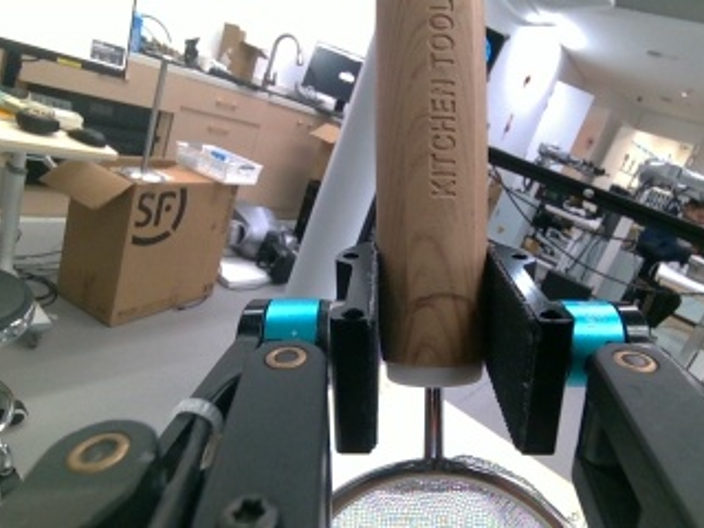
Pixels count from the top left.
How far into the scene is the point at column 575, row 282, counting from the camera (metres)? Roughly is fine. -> About 2.9 m.
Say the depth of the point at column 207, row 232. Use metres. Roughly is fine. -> I'd estimate 1.9 m.
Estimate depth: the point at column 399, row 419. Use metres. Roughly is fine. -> About 0.6 m from the camera.
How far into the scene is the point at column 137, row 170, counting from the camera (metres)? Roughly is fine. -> Approximately 1.7 m.
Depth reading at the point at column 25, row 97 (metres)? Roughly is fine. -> I'd estimate 1.4 m.
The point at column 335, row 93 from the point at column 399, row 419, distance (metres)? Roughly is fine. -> Somewhere around 3.3 m.
